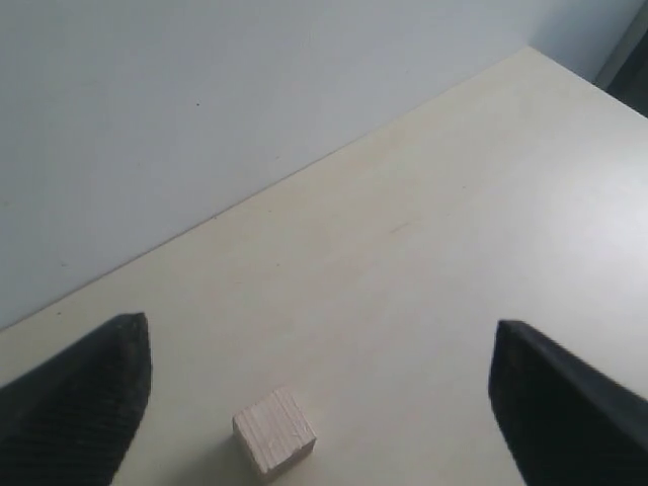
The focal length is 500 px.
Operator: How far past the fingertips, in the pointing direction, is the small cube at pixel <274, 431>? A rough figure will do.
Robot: 21 centimeters.
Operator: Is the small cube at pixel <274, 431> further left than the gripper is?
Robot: Yes.
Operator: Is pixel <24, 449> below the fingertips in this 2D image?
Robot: Yes.
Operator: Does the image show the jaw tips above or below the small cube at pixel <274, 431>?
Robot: Above.
